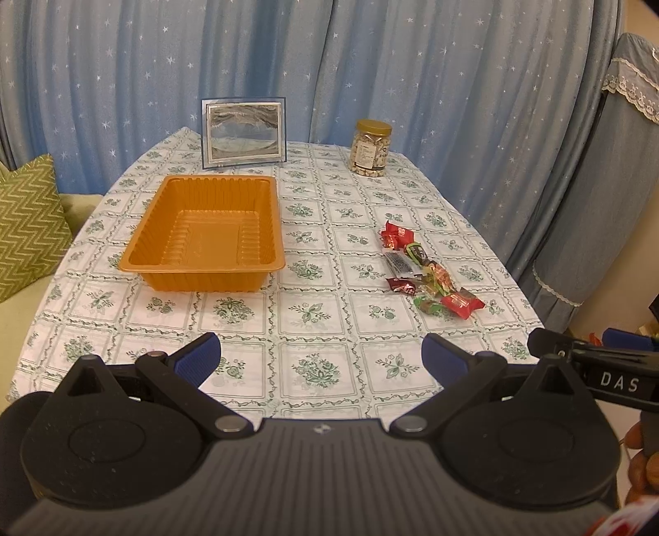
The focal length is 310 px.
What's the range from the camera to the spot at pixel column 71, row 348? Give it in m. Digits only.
0.28
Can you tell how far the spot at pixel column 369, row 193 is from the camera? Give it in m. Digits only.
0.69
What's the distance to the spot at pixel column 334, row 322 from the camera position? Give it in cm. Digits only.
39
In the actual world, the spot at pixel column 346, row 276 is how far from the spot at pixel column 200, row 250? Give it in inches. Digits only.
9
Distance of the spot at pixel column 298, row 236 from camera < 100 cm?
Yes.
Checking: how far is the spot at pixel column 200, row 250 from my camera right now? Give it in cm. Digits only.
46
